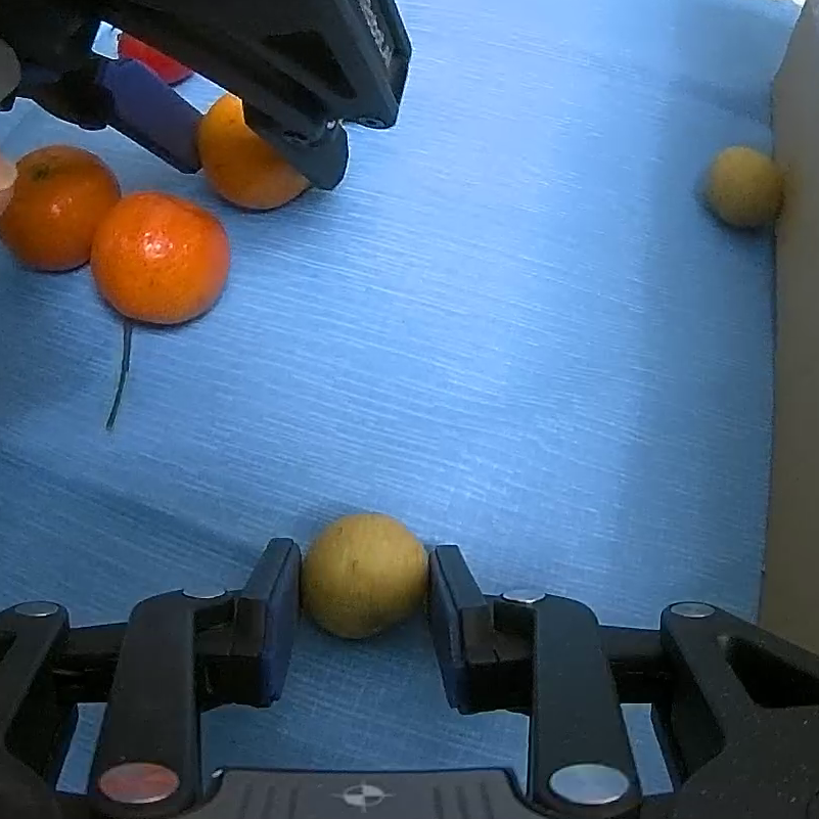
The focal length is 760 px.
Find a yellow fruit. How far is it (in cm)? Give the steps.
Position in the image: (364, 574)
Edges: (365, 513), (365, 638)
Apparent size = 638 - 513 = 125 px
Actual size ≈ 2.3 cm
Distance = focal length · actual size / apparent size = 760 · 2.3 / 125 = 14.0 cm
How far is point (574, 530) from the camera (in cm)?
17.4
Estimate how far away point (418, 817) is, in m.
0.05
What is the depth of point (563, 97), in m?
0.26
